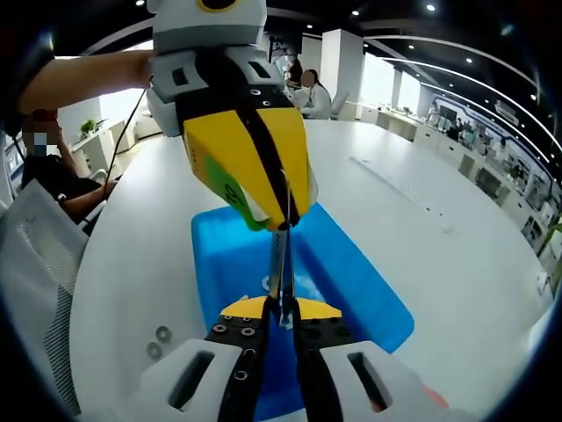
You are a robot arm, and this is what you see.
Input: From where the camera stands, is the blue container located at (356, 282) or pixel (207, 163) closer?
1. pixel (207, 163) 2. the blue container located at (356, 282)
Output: 1
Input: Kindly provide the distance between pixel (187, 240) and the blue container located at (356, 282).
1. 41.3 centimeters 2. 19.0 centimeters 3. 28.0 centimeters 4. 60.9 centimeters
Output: 2
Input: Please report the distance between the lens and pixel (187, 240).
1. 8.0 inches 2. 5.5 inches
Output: 1
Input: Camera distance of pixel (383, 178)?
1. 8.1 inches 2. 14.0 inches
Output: 2
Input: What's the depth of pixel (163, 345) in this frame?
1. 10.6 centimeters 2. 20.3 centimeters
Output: 1
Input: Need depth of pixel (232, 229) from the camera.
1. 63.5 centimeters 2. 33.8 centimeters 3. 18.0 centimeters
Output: 3
